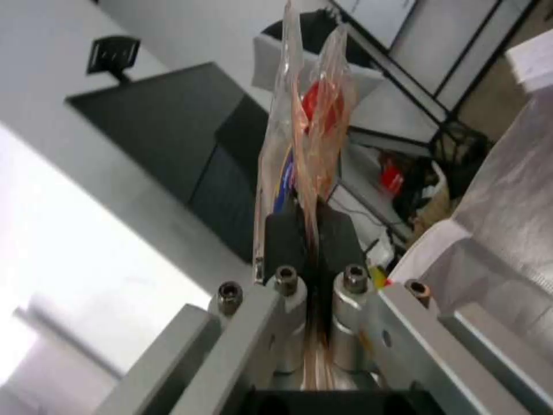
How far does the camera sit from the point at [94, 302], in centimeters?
Depth: 103.2 cm.

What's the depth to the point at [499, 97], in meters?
It's 1.982 m away.

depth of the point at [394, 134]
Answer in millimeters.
It's 2650 mm away.

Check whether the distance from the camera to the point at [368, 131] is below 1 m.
no

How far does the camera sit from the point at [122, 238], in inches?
Estimated at 35.2 in.

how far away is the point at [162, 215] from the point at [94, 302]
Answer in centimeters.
~37.0 cm

